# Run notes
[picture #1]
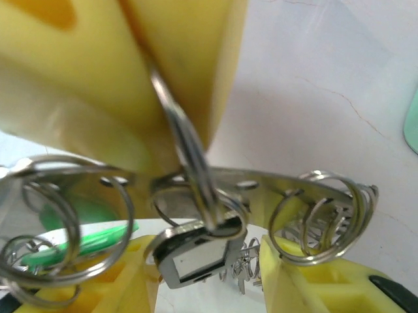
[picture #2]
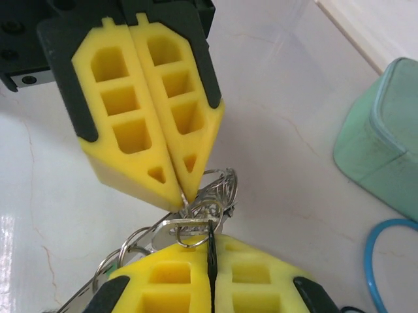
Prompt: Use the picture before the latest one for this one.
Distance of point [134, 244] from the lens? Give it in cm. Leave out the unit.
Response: 8.2

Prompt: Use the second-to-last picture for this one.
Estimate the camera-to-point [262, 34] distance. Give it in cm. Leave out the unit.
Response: 38.0

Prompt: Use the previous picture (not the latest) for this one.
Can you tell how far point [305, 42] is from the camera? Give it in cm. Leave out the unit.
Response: 37.9

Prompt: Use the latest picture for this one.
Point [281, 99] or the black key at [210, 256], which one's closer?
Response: black key at [210, 256]

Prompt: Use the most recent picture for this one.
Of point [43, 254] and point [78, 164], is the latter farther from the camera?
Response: yes

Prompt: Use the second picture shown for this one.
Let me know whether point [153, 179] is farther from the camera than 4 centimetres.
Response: yes

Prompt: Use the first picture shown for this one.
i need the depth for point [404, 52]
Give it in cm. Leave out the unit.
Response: 38.8

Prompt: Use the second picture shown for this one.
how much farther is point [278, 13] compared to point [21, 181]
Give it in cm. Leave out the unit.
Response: 33.4

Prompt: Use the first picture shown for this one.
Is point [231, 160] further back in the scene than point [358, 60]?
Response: no

